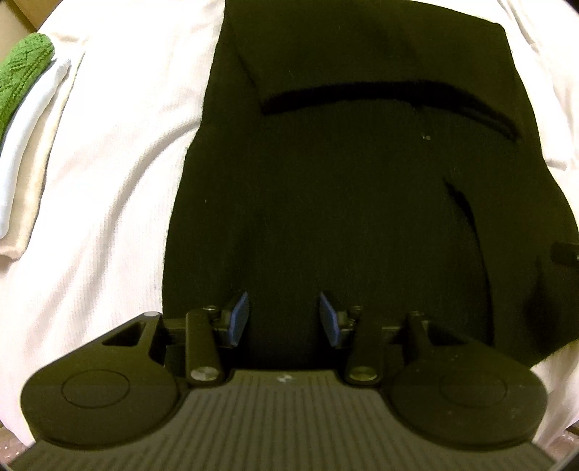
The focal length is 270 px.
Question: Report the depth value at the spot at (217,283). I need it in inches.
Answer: 5.9

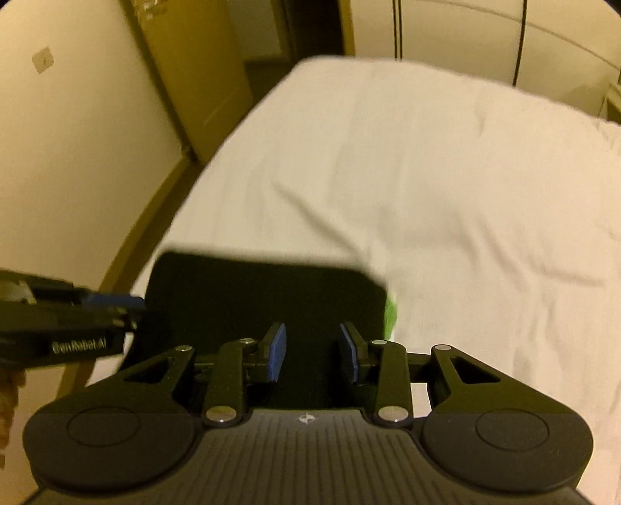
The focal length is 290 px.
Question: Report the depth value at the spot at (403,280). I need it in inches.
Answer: 13.3

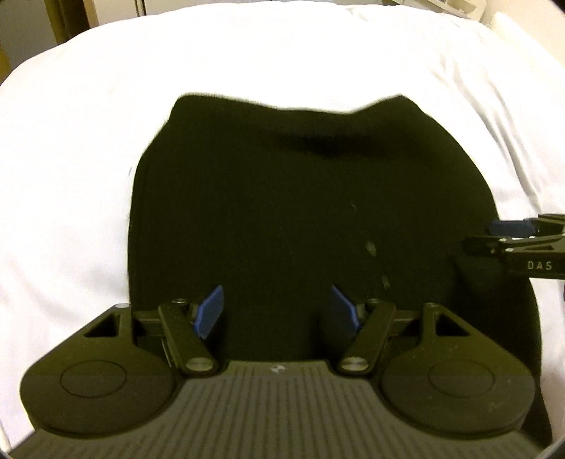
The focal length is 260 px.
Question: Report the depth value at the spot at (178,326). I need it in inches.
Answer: 3.2

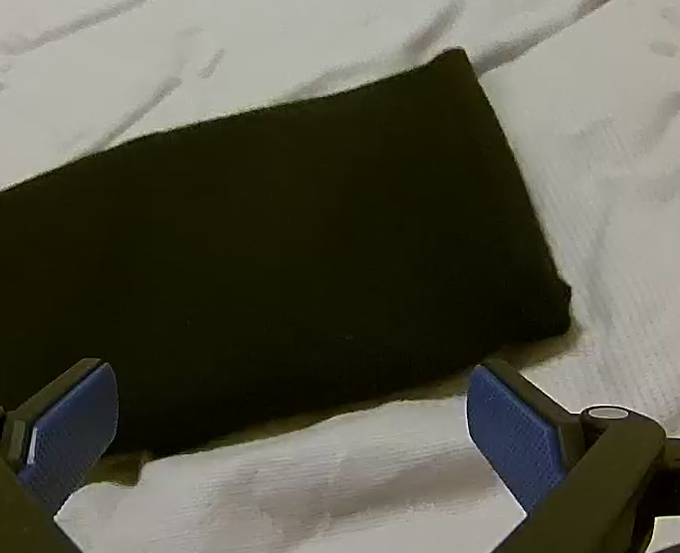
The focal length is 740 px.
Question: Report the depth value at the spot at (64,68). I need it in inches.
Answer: 24.4

